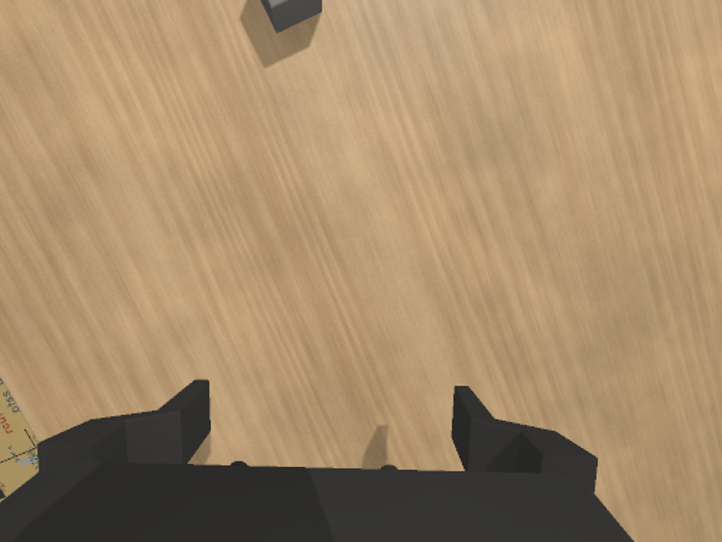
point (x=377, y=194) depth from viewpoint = 188 mm.
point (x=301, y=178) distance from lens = 183 mm.
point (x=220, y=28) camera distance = 170 mm.
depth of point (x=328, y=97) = 179 mm.
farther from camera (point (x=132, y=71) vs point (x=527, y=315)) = Point (x=527, y=315).
